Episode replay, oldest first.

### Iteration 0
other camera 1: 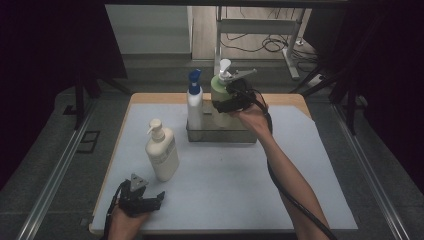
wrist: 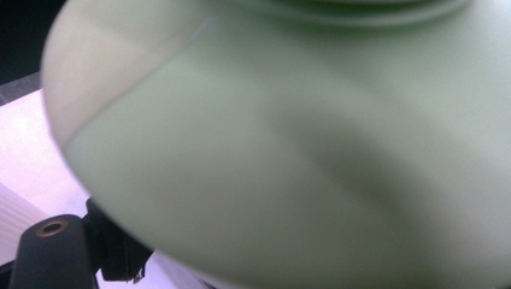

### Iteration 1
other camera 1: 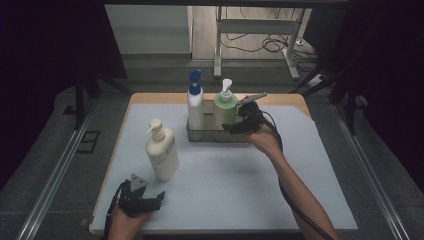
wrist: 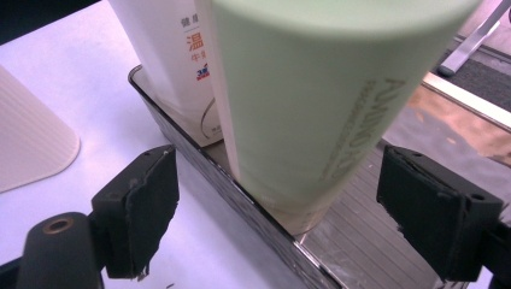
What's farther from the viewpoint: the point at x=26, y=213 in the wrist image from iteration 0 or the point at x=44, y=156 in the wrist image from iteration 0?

The farther one is the point at x=44, y=156 in the wrist image from iteration 0.

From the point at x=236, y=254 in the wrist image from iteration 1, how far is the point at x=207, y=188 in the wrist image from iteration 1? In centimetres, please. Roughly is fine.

About 6 cm apart.

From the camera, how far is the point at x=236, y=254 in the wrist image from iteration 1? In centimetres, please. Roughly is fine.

20 cm, roughly.

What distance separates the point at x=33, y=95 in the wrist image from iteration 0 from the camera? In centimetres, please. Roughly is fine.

37 cm or so.

